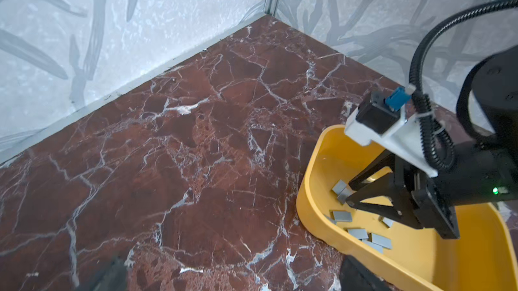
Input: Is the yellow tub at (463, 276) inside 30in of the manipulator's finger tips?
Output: yes
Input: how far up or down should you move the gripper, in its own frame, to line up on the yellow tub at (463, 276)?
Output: 7.2in down
